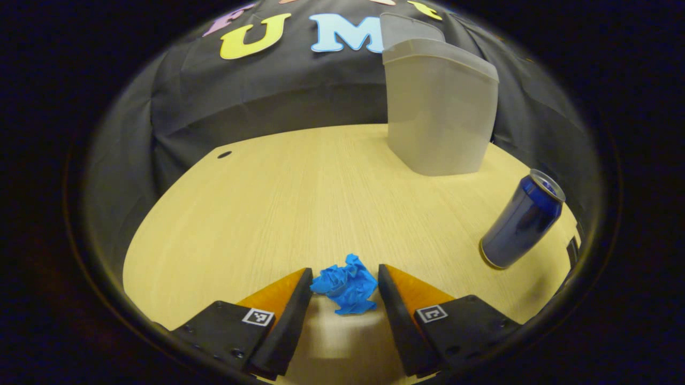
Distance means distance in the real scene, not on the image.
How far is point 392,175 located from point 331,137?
31.6 centimetres

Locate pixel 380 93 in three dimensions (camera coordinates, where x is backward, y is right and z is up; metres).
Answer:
(-0.589, 0.169, 0.508)

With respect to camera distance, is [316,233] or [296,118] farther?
[296,118]

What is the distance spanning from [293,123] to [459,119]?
641 mm

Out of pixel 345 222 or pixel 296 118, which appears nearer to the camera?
pixel 345 222

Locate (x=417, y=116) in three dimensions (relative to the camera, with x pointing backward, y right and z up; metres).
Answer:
(-0.257, 0.140, 0.171)

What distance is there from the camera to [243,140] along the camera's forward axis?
676 mm

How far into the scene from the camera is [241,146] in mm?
576

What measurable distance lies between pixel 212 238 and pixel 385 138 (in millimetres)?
541

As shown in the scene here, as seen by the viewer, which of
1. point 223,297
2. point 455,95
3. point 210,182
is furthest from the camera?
point 210,182

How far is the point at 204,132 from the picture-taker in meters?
0.60

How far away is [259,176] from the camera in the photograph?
35.1cm

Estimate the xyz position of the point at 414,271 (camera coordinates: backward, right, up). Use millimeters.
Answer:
(-160, 81, -91)

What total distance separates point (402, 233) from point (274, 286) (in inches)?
6.44

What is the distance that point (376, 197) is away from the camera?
10.57 inches

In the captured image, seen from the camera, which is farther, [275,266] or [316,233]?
[316,233]

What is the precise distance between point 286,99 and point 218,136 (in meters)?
0.40

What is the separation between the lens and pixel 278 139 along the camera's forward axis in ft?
1.94

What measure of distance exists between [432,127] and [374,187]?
165 mm

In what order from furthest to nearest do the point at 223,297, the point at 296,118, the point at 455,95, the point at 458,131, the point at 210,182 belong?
the point at 296,118 > the point at 210,182 > the point at 458,131 > the point at 455,95 > the point at 223,297

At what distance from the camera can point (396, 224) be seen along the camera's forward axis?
22.0cm

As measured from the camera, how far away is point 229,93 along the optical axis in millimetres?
502

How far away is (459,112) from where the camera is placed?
211 millimetres
